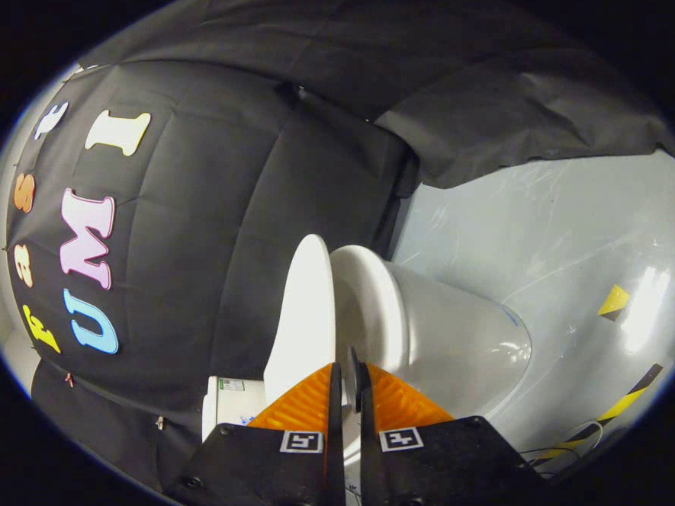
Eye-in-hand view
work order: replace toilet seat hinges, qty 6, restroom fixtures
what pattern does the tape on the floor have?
it has black and yellow stripes.
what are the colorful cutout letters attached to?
they're attached to the black sheet covering the wall.
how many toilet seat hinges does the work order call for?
6 hinges
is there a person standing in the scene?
no, nobody's there
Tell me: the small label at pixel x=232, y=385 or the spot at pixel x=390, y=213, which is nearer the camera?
Should be the small label at pixel x=232, y=385.
